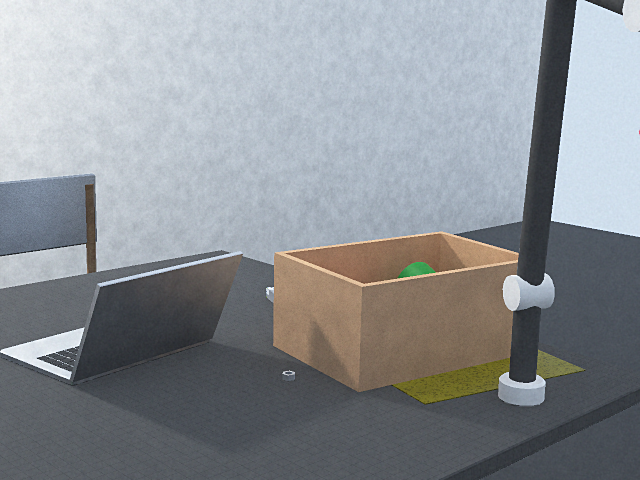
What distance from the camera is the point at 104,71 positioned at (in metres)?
4.376

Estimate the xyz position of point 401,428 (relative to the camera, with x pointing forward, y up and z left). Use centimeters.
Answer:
(138.9, -26.9, -11.6)

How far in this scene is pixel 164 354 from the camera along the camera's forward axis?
65.41 inches

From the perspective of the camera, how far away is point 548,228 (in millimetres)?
1429

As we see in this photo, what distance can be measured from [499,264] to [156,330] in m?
0.583

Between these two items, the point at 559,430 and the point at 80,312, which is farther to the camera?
the point at 80,312

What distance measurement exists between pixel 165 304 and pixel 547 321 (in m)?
3.121

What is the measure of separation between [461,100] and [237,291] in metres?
4.234

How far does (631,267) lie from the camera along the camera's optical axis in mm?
5461

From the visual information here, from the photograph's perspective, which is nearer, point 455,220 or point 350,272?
point 350,272

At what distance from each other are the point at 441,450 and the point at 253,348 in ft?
1.631

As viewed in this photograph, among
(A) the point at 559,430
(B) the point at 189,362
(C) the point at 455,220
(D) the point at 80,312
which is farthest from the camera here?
(C) the point at 455,220

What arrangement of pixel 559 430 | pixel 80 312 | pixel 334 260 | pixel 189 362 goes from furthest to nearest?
pixel 80 312
pixel 334 260
pixel 189 362
pixel 559 430

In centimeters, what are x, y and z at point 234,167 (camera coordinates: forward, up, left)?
(496.3, 36.9, 43.6)

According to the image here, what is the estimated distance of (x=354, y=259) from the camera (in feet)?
5.827

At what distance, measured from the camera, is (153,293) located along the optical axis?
153.9 centimetres

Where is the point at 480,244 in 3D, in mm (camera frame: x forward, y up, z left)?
(1791, -8, -295)

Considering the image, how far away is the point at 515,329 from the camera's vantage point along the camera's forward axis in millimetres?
1473

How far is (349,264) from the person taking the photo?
177.2 centimetres

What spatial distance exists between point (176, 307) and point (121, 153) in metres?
3.023

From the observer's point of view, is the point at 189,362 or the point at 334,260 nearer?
the point at 189,362

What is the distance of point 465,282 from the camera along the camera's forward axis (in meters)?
1.600

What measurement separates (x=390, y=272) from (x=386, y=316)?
0.317m
